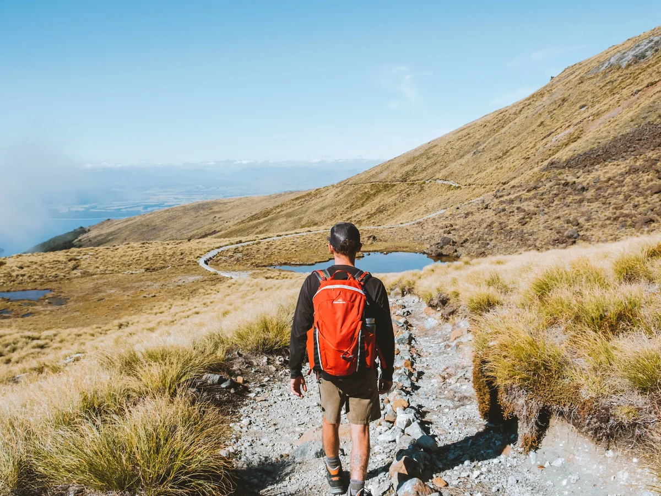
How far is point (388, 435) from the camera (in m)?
4.588
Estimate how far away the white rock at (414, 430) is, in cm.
452.0
